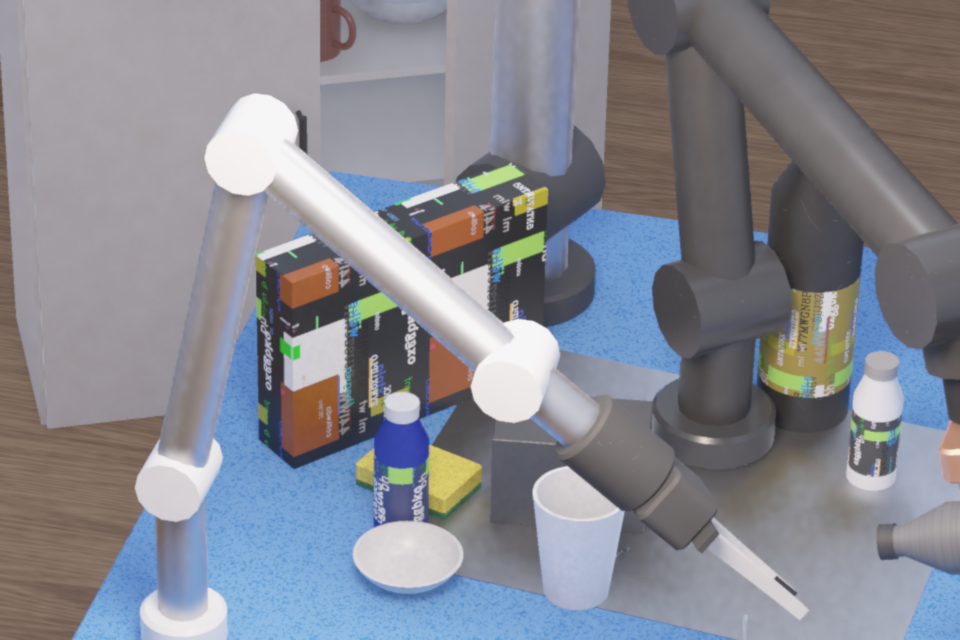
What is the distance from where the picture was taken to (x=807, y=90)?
9.725 ft

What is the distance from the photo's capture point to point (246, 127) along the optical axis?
8.917 ft

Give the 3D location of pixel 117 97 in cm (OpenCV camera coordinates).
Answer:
(-46.7, -28.7, 457.7)

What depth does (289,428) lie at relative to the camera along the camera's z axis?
3226 mm

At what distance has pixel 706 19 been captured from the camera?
3059mm

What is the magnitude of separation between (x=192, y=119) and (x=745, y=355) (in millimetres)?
1551

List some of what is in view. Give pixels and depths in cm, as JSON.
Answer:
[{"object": "box", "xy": [369, 341], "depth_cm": 322.8}]

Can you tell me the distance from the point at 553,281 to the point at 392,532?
42.1cm

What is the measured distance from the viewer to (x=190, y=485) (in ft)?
9.536

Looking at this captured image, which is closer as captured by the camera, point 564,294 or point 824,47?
point 564,294

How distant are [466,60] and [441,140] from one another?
1.513 ft

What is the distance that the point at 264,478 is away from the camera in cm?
323.6

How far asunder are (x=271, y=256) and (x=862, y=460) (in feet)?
1.858

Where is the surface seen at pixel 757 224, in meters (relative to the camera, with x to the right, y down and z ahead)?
(0.415, -0.143, 5.318)

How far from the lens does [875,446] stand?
3.211 meters

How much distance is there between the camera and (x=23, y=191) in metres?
4.709

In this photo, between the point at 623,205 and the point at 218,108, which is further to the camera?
the point at 623,205

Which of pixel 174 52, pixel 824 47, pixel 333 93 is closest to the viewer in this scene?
pixel 174 52
